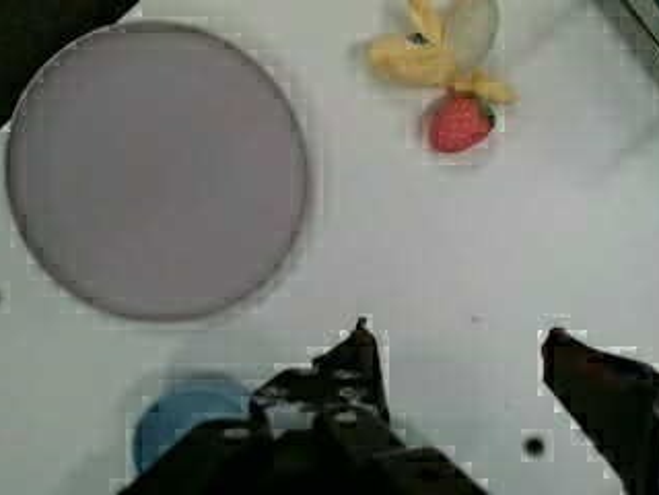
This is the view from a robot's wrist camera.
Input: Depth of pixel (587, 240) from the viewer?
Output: 54.4 centimetres.
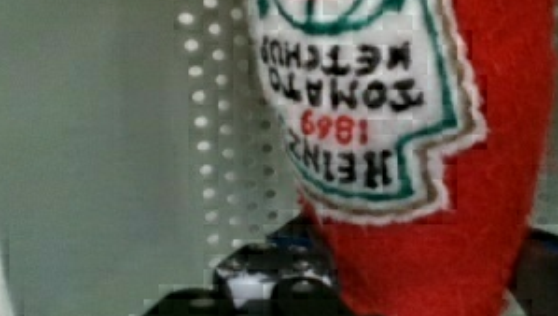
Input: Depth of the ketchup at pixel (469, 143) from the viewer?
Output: 12.1 centimetres.
